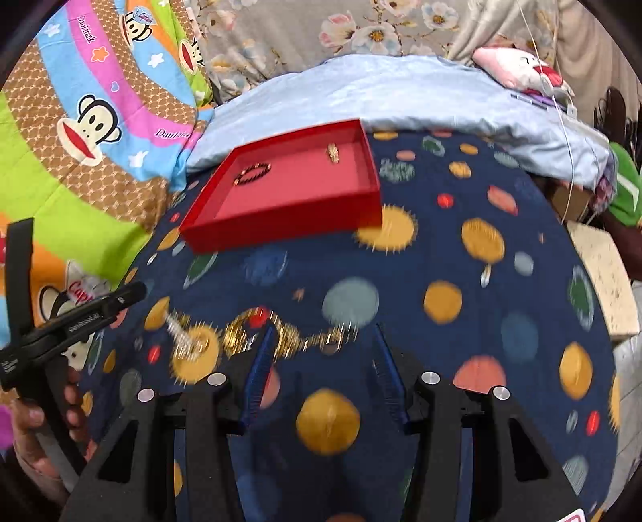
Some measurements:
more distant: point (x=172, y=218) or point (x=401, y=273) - point (x=172, y=218)
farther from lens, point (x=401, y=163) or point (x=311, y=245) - point (x=401, y=163)
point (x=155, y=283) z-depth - 11.7 in
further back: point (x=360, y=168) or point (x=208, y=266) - point (x=360, y=168)
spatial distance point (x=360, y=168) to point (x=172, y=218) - 13.8 in
